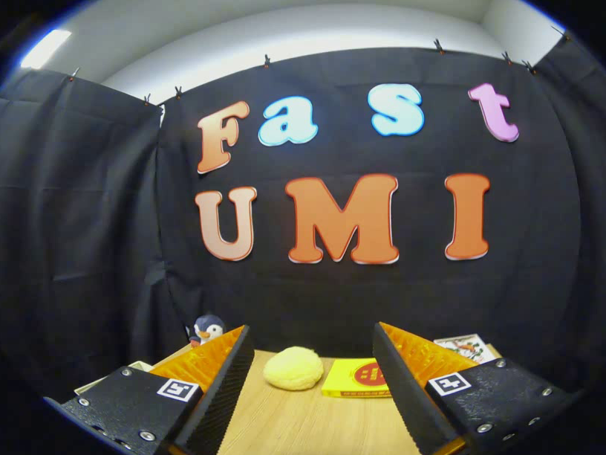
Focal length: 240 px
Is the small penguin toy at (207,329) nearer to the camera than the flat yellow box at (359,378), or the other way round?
The flat yellow box, it seems.
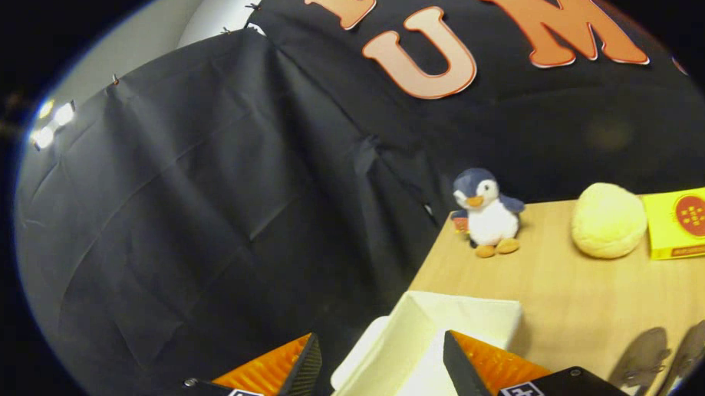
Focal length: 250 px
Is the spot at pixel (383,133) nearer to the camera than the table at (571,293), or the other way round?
The table at (571,293), it seems.
